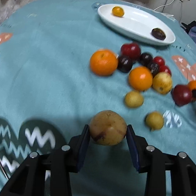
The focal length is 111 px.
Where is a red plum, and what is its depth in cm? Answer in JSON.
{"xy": [182, 95], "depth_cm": 16.2}
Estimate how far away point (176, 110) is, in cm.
18.0
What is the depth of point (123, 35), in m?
0.243
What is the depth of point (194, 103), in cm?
19.9
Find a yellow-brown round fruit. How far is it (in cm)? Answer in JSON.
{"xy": [107, 128], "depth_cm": 10.3}
